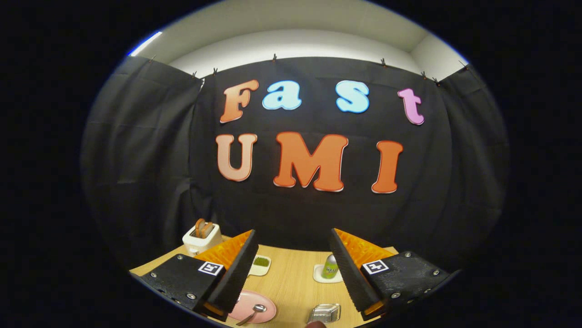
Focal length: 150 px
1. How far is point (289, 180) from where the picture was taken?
Close to 29.7 in.
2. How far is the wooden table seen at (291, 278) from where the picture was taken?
Close to 17.6 in.
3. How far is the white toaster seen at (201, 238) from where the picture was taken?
Close to 17.9 in.
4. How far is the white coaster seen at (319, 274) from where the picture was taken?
Close to 18.1 in.
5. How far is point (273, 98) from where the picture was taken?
Close to 28.7 in.
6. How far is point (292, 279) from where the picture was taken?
Close to 17.1 in.
